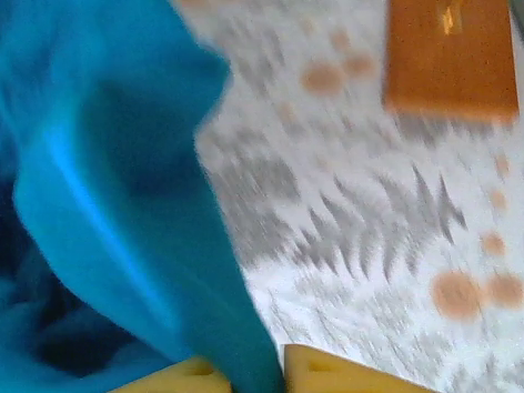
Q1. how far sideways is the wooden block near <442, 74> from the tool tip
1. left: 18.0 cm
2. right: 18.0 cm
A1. 2.

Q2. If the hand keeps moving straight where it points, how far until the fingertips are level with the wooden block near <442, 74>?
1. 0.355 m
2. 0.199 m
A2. 1.

